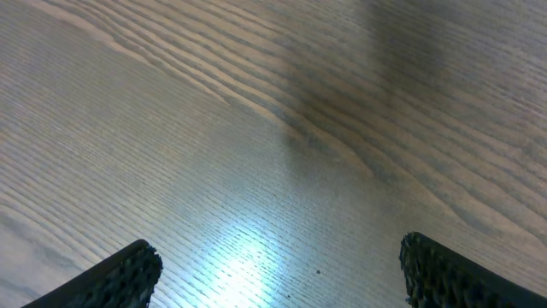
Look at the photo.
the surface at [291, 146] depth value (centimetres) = 22.9
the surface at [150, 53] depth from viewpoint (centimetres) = 24.7
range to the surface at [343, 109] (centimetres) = 22.7
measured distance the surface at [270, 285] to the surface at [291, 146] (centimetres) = 11.4
